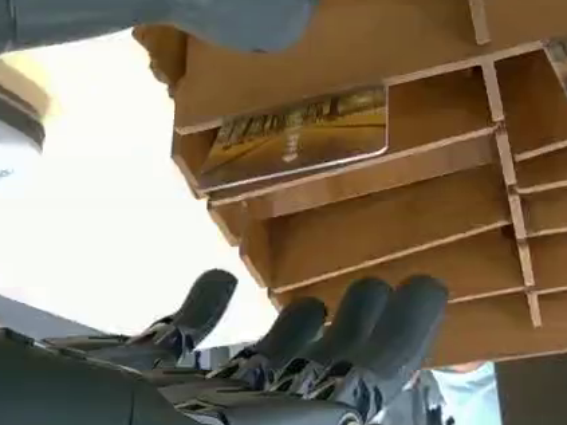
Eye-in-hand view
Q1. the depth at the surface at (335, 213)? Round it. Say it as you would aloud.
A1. Twenty-four centimetres

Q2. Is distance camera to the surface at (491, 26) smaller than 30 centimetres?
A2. Yep

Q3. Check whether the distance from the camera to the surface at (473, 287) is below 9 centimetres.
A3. Nope

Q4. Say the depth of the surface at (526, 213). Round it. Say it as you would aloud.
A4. Twenty-one centimetres

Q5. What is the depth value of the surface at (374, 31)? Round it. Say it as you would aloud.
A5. Eighteen centimetres

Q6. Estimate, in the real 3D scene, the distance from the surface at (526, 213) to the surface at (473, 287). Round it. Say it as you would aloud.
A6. Four centimetres

